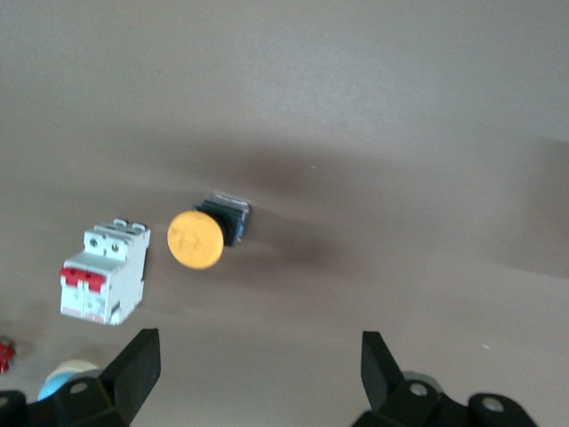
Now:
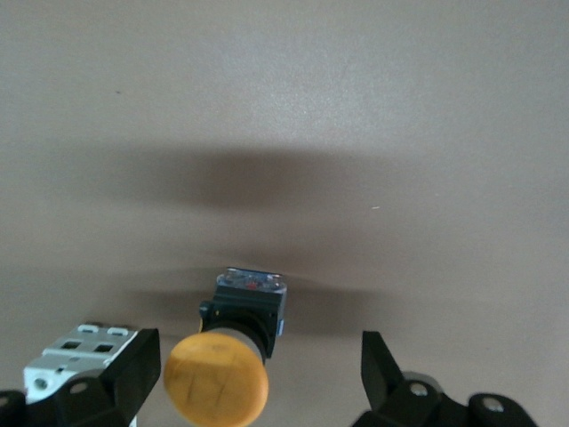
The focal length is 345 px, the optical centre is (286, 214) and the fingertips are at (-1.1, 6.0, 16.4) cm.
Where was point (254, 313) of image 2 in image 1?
[224, 215]
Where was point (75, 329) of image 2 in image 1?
[112, 221]
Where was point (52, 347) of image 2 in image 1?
[99, 225]
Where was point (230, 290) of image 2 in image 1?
[213, 203]
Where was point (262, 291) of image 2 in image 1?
[233, 208]
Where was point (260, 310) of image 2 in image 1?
[228, 216]
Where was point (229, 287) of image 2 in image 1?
[213, 202]
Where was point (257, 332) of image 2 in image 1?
[223, 222]
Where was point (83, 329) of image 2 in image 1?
[116, 222]
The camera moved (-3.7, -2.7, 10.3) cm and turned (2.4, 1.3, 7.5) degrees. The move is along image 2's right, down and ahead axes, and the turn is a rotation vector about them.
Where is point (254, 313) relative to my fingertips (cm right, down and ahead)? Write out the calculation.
Match in image 1: (224, 215)
Lens distortion: small
Corrected for the turn = (224, 215) rotated by (-2.4, -1.3, -7.5) degrees = (217, 238)
Parallax in y = 238 - 313 = -75 px
Pixels from centre = 238 - 214 = 24 px
Depth = (focal length * move down - pixels from centre * move ahead) / parallax = (345 * (-2.7) - 24 * 10.3) / (-75) = (-931.5 - 247.2) / (-75) = -1178.7 / (-75) = 15.7 cm
Right of the camera = (x - centre x) * depth / focal length = (254 - 286) * 15.7 / 345 = -1.5 cm
Down from the camera = (y - centre y) * depth / focal length = (313 - 214) * 15.7 / 345 = 4.5 cm
Offset = (right, down, depth) - fingertips = (-1.5, 4.5, 15.7) - (-1.1, 6.0, 16.4) = (-0.4, -1.5, -0.7) cm
Between the fingers? maybe
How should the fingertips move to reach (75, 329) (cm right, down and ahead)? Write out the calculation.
Match in image 1: (112, 221)
Lens distortion: small
Corrected for the turn = (112, 221) rotated by (-2.4, -1.3, -7.5) degrees = (105, 259)
Parallax in y = 259 - 329 = -70 px
Pixels from centre = 259 - 214 = 45 px
Depth = (focal length * move down - pixels from centre * move ahead) / parallax = (345 * (-2.7) - 45 * 10.3) / (-70) = (-931.5 - 463.5) / (-70) = -1395 / (-70) = 19.9 cm
Right of the camera ≈ -12.3 cm
Down from the camera ≈ 6.7 cm
Offset = (right, down, depth) - fingertips = (-12.3, 6.7, 19.9) - (-1.1, 6.0, 16.4) = (-11.2, 0.7, 3.5) cm
Between the fingers? no
